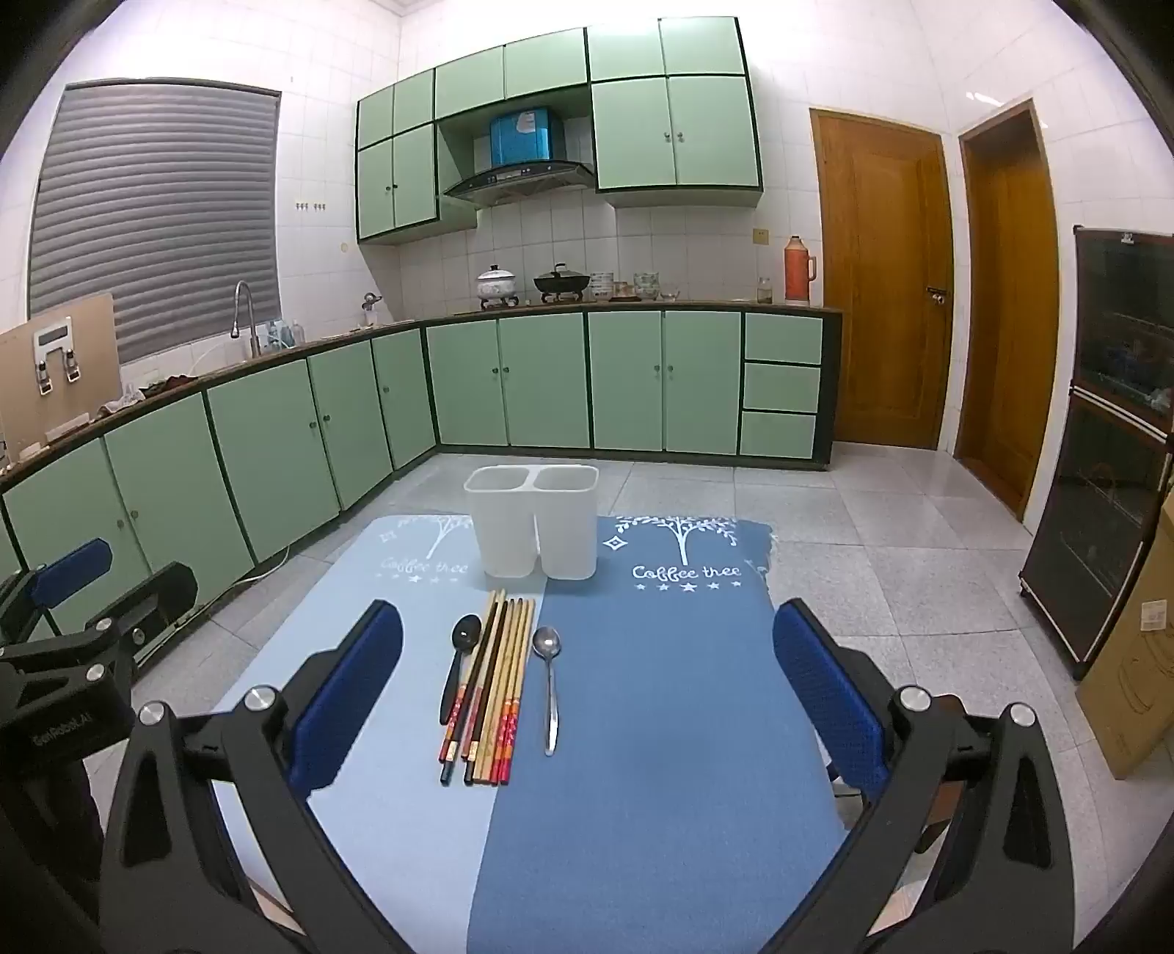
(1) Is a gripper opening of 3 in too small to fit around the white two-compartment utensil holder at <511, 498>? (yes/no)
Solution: Yes
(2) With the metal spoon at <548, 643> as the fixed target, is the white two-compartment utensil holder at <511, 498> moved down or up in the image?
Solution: down
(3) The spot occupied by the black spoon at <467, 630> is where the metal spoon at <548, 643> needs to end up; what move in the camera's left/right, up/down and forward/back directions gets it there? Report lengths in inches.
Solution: left: 3.4 / up: 0.2 / forward: 0.5
